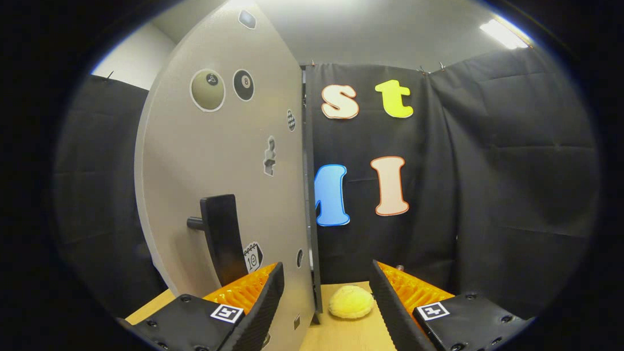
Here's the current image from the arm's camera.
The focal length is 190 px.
Operator: How far does the point at x=378, y=106 lie from the point of view of this shot in cm?
Robot: Roughly 79.8 centimetres.
Operator: Report the depth value at the point at x=472, y=152. Answer in cm.
Robot: Roughly 58.0 centimetres.
Operator: If you measured straight from the point at x=383, y=149 to the point at x=426, y=73 with a ruler, what would you get in cm?
Robot: Roughly 62.1 centimetres.
Operator: What's the depth to the point at x=426, y=73 in cm?
Robot: Roughly 75.2 centimetres.
Operator: At what distance from the camera does the point at x=429, y=178 appear in cm?
Robot: Roughly 72.8 centimetres.
